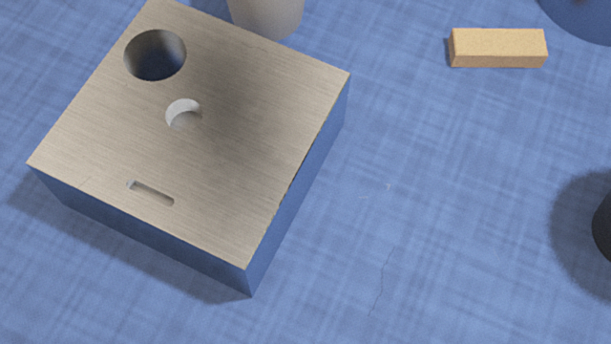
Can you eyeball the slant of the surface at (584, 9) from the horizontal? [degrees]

88 degrees.

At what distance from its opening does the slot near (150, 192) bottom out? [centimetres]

0.5 cm.

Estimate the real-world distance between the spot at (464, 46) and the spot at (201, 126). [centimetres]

15.5 cm.

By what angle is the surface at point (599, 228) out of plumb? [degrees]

9 degrees.

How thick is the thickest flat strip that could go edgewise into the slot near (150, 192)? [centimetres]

0.5 cm.

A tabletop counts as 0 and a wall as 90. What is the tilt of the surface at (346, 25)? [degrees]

0 degrees.

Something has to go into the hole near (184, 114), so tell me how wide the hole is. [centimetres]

1.7 cm.

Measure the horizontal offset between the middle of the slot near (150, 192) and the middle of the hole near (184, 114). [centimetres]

3.9 cm.

